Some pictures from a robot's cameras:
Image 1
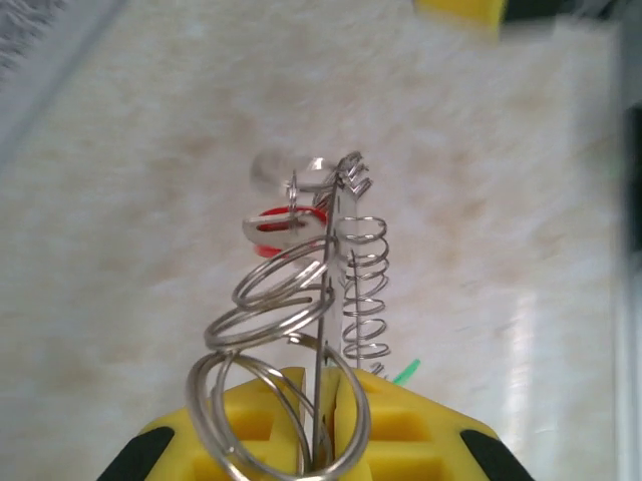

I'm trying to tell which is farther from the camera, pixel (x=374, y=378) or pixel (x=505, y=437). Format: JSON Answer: {"estimate": "pixel (x=505, y=437)"}
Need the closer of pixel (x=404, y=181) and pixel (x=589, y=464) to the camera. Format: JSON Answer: {"estimate": "pixel (x=589, y=464)"}
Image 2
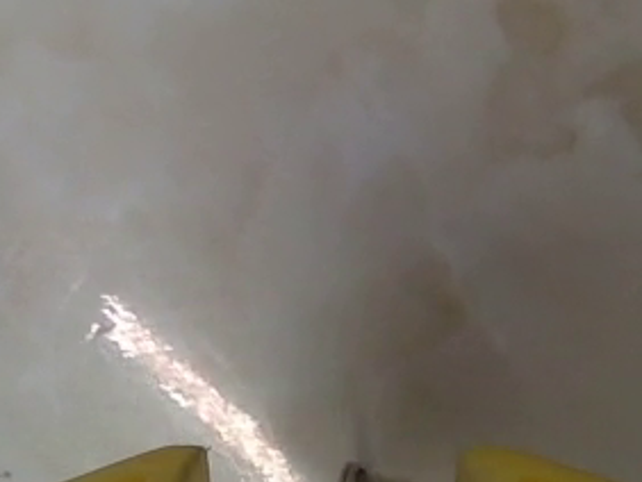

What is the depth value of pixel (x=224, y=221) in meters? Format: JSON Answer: {"estimate_m": 0.121}
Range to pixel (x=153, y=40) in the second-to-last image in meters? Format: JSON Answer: {"estimate_m": 0.564}
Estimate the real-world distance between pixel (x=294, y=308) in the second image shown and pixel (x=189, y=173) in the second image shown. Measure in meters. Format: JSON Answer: {"estimate_m": 0.023}
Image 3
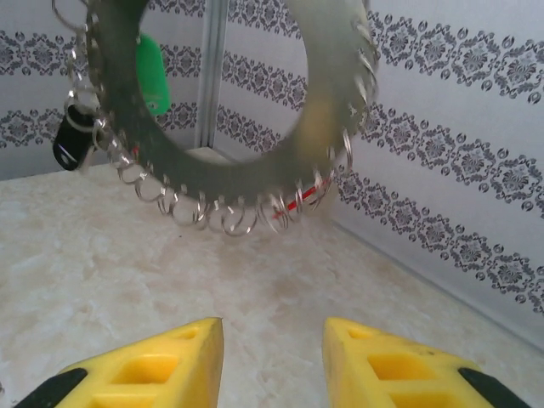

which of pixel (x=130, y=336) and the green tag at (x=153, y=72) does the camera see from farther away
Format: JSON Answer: {"estimate": "pixel (x=130, y=336)"}
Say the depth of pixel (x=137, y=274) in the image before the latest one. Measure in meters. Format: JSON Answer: {"estimate_m": 0.126}
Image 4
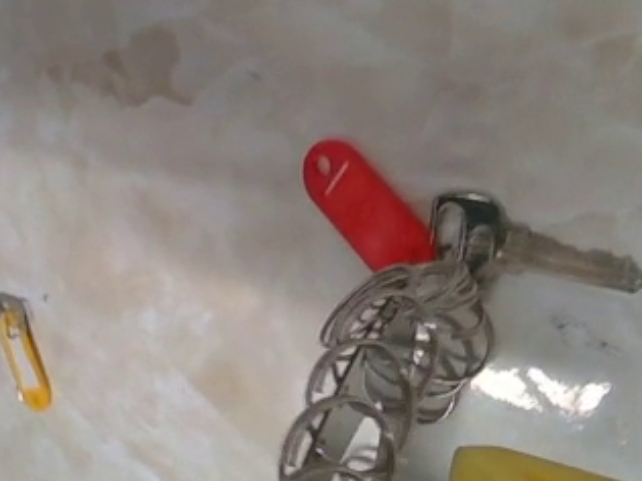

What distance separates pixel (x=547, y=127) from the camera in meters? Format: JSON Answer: {"estimate_m": 0.195}
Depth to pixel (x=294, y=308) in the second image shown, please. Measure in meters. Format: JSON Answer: {"estimate_m": 0.120}
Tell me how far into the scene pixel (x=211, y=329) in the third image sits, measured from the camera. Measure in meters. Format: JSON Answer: {"estimate_m": 0.081}
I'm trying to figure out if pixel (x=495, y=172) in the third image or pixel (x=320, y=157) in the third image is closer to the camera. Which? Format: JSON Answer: {"estimate": "pixel (x=320, y=157) in the third image"}
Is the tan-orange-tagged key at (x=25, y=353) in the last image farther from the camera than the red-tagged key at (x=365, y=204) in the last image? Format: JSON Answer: {"estimate": true}
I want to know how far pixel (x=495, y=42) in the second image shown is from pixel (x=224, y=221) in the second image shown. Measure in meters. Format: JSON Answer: {"estimate_m": 0.043}
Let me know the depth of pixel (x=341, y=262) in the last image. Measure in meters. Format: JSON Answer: {"estimate_m": 0.241}
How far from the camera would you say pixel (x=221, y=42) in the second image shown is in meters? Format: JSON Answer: {"estimate_m": 0.118}
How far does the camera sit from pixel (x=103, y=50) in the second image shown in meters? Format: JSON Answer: {"estimate_m": 0.123}
